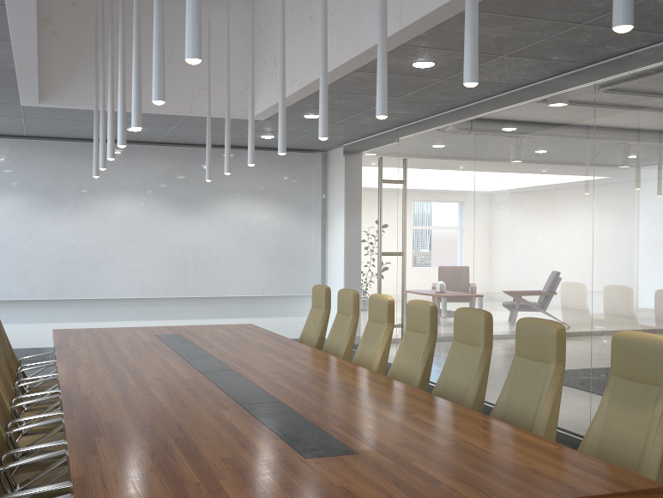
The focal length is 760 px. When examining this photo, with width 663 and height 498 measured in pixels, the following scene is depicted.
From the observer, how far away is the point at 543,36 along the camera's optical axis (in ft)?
19.8

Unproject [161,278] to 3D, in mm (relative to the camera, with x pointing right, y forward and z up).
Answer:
(-2773, 12307, -483)

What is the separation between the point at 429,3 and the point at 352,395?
9.05 feet

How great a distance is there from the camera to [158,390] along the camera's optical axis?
4980mm

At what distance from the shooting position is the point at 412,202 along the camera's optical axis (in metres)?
10.3

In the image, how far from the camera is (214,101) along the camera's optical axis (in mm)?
9578

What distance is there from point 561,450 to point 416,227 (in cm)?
666

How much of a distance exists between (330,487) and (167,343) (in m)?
4.52

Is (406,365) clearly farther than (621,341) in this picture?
Yes

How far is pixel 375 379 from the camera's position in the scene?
552cm

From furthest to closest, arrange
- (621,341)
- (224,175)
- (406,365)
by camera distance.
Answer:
(224,175), (406,365), (621,341)

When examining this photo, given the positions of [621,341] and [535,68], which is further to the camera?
[535,68]

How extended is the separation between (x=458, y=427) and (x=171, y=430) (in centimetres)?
152

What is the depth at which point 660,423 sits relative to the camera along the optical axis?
12.9 ft

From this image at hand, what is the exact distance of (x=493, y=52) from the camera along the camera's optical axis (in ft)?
21.5

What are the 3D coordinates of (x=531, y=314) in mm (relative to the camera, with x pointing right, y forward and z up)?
(2037, 7853, -671)

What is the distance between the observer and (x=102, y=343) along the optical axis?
722 cm

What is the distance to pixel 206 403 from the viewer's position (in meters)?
4.58

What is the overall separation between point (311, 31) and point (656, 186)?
3565mm

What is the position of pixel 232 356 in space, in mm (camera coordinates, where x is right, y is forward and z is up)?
(-857, 6504, -926)

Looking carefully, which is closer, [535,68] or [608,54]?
[608,54]

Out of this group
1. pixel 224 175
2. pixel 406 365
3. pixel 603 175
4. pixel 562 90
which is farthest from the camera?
pixel 224 175

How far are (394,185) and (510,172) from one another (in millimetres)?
2810
